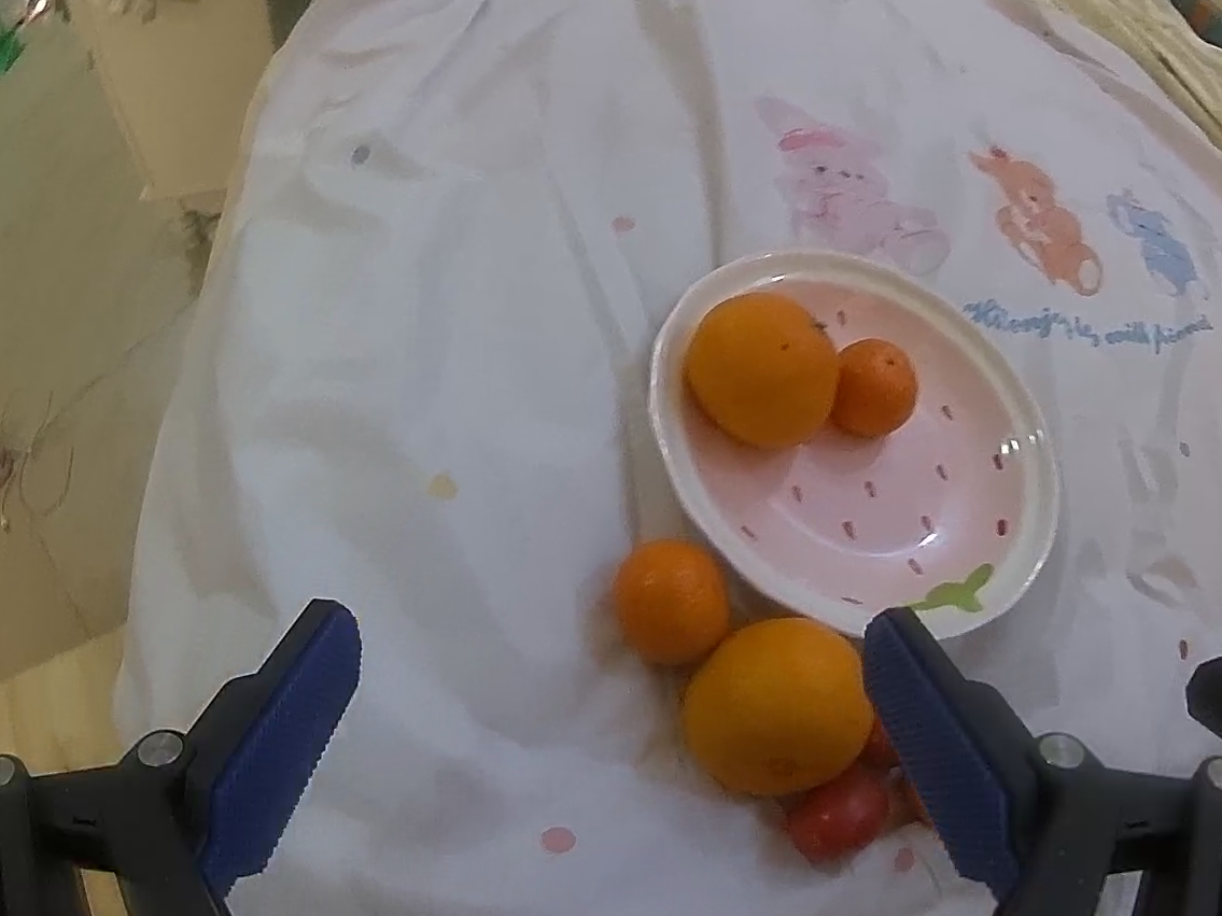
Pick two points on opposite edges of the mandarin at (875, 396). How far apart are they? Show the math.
True span ≈ 4.5 cm
Edges: (869, 440), (883, 340)
Span in the image = sqrt((883 - 869)^2 + (440 - 340)^2) = 101 px
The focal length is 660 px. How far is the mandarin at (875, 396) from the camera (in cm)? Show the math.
Distance = focal length * true span / span in the image = 660 * 4.5 / 101 = 29.4 cm
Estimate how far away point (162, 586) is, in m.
0.220
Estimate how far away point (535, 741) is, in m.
0.199
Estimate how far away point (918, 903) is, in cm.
17.5
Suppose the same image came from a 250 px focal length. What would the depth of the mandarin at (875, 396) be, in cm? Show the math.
Distance = focal length * true span / span in the image = 250 * 4.5 / 101 = 11.1 cm
